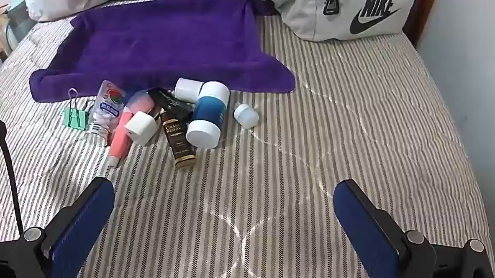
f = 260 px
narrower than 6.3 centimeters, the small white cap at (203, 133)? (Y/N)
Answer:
Y
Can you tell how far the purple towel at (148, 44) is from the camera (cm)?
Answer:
41.3
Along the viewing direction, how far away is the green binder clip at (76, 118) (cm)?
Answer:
30.5
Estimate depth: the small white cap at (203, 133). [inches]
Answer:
10.5
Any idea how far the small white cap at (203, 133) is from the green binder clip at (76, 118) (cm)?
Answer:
18.2
